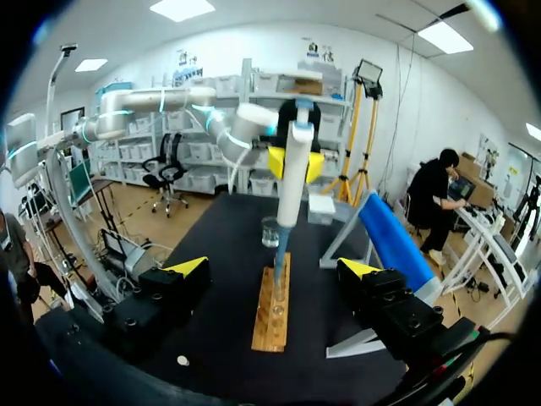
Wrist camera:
Is the separation between the spot at 272,211 and the camera under 2 meters? Reply YES or NO. Answer: YES
How much extra depth does the spot at 126,171 have over the spot at 153,253? No need to be exact. Answer: 1.1 meters
Length of the straight line joining the spot at 254,309 and the spot at 329,85? No need to be exact. Answer: 2.4 meters
Out of the spot at 200,145 and the spot at 254,309, which one is the farther away? Answer: the spot at 200,145
